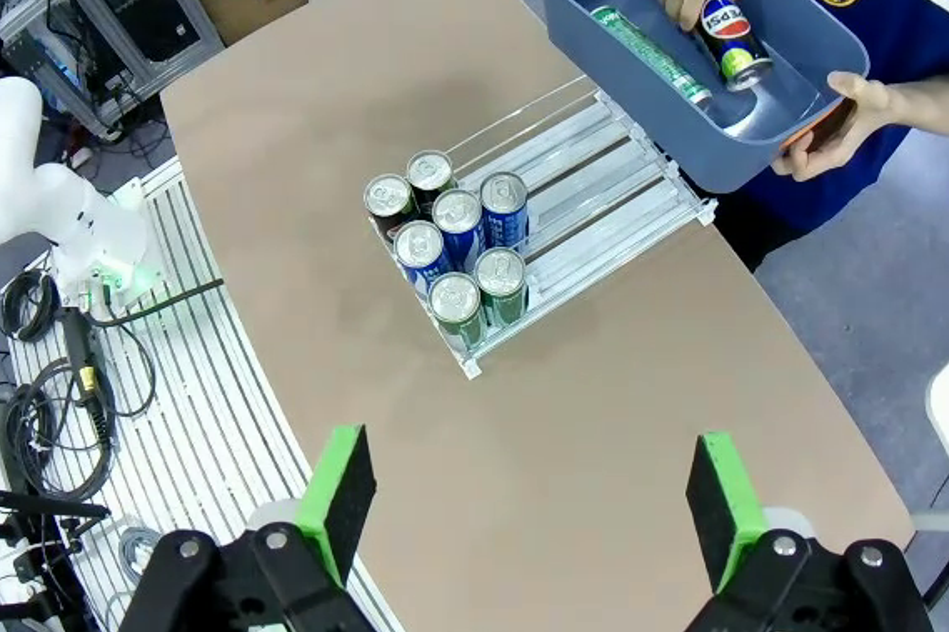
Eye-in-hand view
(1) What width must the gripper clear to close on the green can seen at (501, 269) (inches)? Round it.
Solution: ~2 inches.
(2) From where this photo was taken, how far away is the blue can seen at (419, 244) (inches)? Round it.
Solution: ~24 inches.
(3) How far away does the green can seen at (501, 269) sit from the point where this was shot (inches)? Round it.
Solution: ~24 inches.
